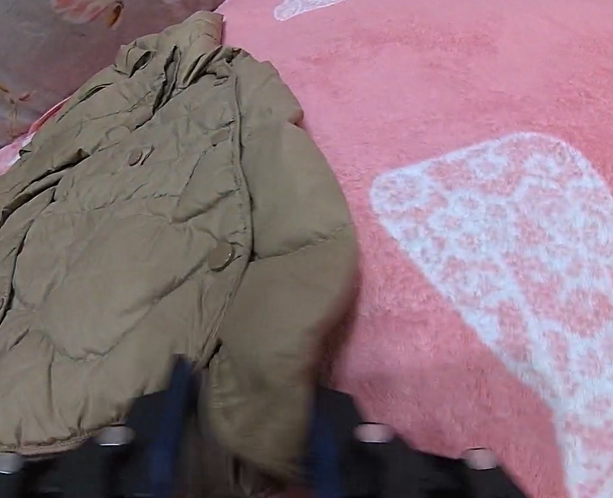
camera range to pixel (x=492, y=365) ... 4 inches.
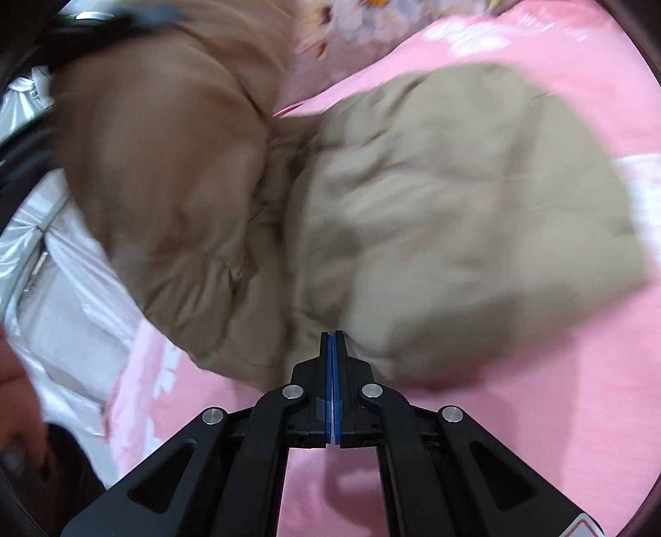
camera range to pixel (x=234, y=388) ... 8 inches.
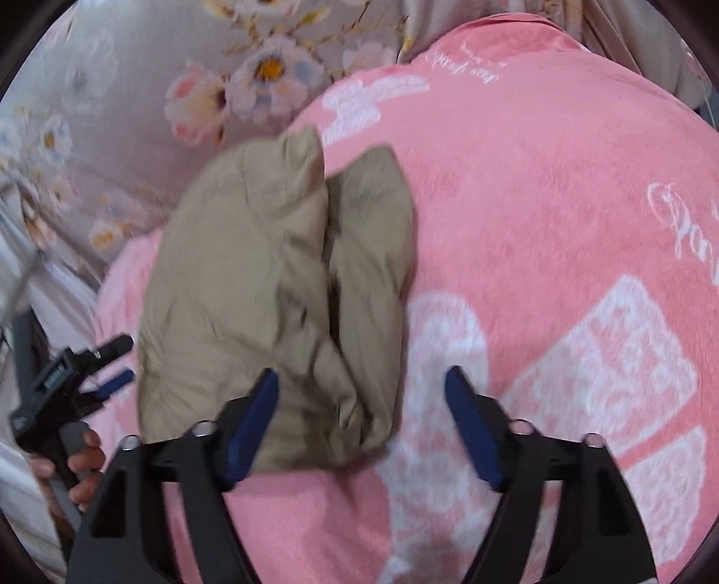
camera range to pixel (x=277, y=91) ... 19 inches.
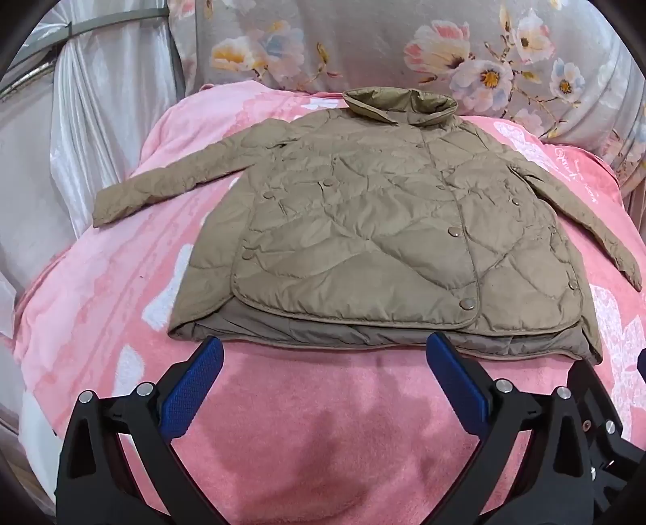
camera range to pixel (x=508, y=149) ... 16 inches.
